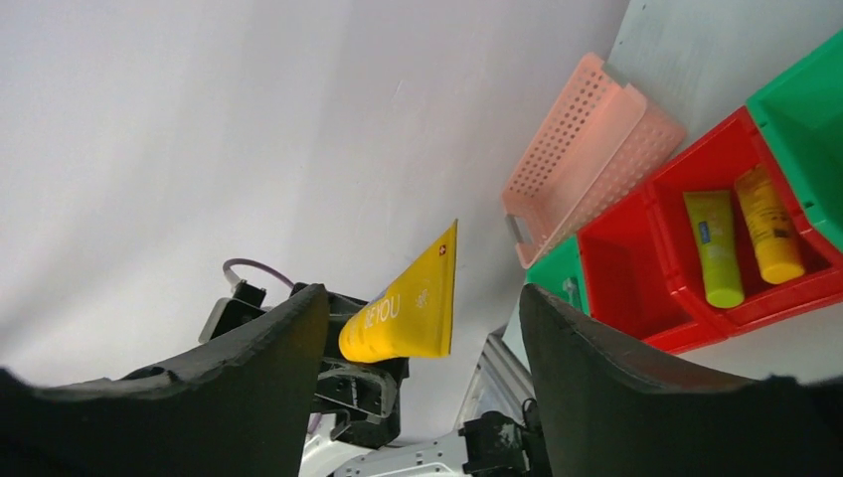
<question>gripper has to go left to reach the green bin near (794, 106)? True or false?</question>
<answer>false</answer>
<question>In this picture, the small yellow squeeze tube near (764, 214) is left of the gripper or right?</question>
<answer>That's right.</answer>
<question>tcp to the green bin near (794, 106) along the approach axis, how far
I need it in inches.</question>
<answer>10in from the fingertips.</answer>
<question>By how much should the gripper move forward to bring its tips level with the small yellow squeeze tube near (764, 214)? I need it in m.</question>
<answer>0.18m along the approach axis.</answer>
